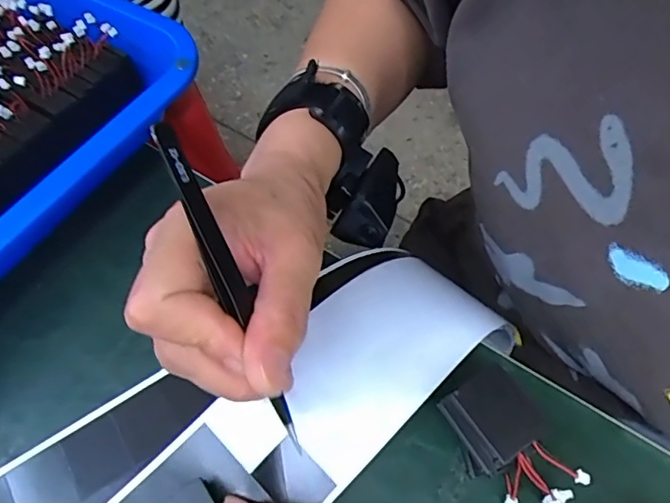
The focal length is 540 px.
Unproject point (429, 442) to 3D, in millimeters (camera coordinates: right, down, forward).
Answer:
(42, 86, 244)

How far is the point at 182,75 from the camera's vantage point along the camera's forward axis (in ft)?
0.988

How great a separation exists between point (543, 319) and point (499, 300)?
0.266 ft

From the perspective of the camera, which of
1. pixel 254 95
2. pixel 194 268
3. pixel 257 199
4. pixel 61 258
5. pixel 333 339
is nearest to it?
pixel 194 268

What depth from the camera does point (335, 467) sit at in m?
0.235

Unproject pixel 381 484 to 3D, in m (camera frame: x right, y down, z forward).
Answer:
(0.020, 0.100, 0.234)

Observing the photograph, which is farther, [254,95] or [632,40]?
[254,95]

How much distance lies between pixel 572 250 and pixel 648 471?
0.337 ft

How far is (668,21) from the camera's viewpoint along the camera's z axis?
181 mm

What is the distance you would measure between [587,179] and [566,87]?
3.9cm

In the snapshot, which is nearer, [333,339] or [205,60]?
[333,339]

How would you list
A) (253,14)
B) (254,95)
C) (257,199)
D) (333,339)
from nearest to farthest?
(257,199)
(333,339)
(254,95)
(253,14)

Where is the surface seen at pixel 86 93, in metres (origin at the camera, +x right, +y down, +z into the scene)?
(-0.142, -0.090, 0.312)

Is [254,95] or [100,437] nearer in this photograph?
[100,437]

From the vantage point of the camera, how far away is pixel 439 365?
248mm

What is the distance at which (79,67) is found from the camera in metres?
0.324

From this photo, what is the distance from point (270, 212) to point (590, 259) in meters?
0.144

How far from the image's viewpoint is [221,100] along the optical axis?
54.10 inches

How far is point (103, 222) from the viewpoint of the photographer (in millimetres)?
304

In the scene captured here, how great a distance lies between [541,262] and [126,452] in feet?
0.700

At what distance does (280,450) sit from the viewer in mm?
236

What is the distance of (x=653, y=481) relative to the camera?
0.239 metres

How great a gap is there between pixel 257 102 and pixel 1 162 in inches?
44.73
